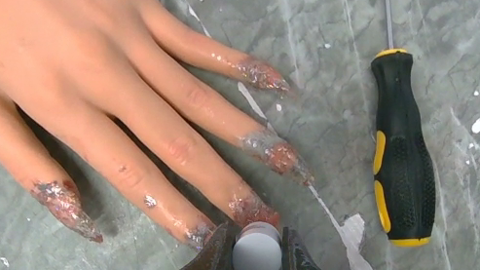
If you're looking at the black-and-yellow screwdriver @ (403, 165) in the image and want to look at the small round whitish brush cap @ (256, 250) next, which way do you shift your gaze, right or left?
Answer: left
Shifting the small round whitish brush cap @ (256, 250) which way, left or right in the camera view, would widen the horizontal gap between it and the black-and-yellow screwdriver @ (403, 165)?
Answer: left
